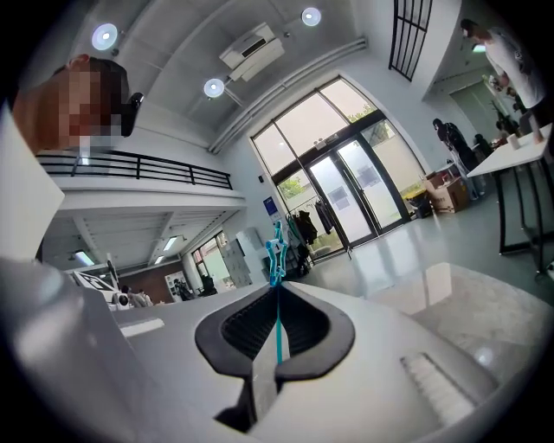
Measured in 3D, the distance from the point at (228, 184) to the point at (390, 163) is 4.49 metres.
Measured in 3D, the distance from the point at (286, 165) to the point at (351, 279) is 3.07 metres.
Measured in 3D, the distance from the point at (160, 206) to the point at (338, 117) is 4.53 metres.
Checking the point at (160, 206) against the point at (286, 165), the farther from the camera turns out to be the point at (286, 165).
